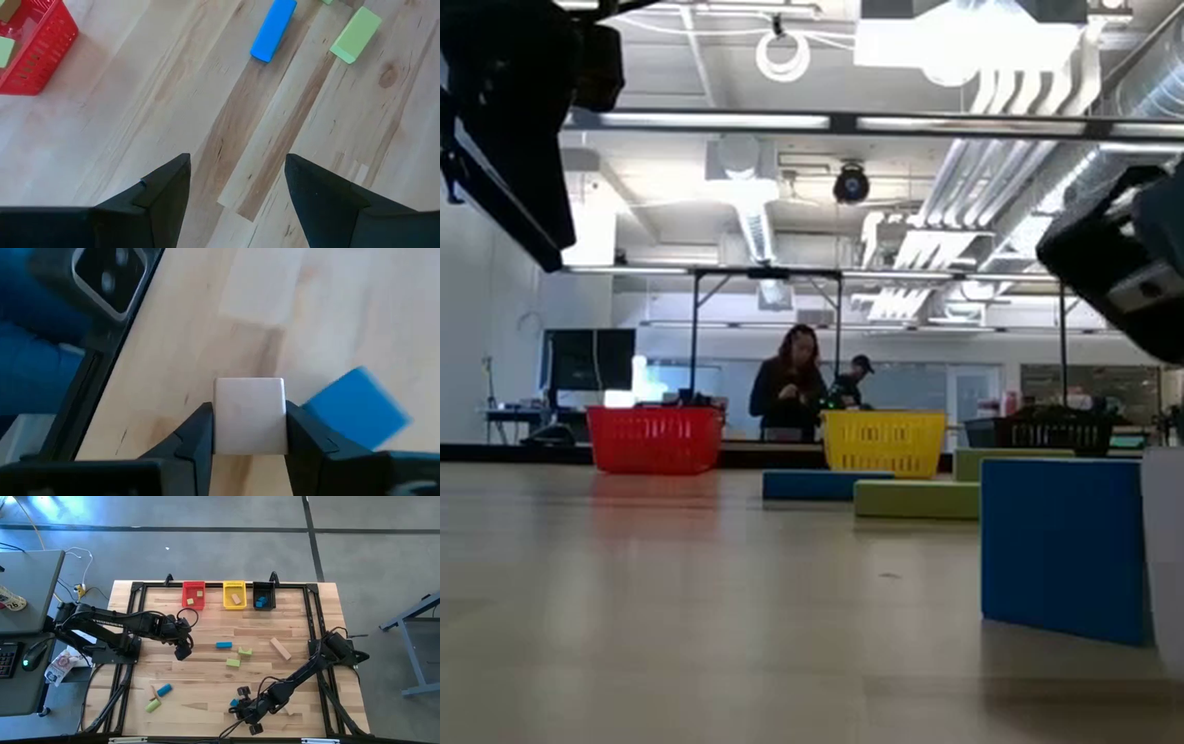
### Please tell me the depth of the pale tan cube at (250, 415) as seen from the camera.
9.0 centimetres.

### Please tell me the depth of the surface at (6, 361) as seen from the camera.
38.5 centimetres.

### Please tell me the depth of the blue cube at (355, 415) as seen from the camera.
9.8 centimetres.

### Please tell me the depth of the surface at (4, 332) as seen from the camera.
38.7 centimetres.

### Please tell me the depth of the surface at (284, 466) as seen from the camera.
11.9 centimetres.

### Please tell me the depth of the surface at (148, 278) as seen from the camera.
15.6 centimetres.

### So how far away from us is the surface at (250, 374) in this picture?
13.4 centimetres.

